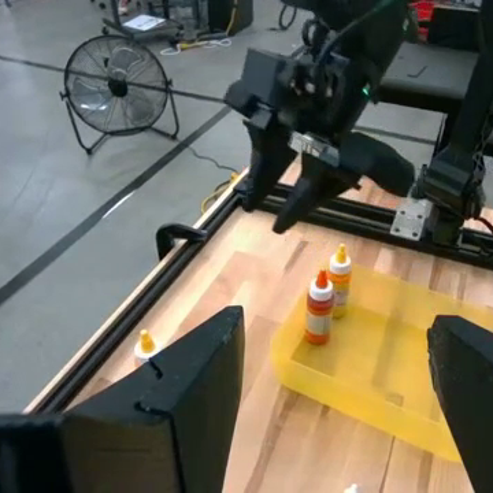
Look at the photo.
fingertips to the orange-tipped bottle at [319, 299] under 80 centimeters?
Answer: yep
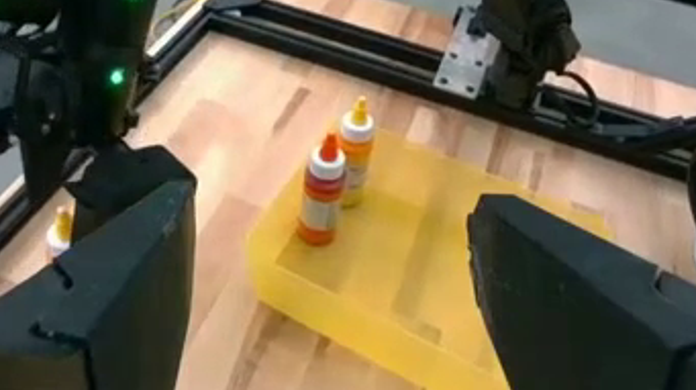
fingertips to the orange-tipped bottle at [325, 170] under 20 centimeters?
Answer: nope
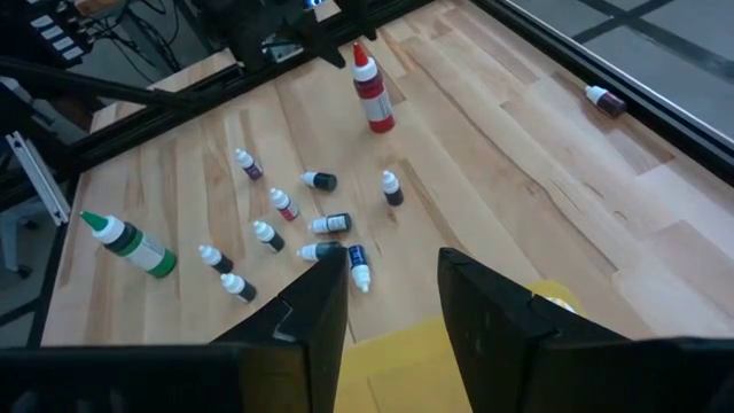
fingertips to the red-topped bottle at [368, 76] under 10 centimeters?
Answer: nope
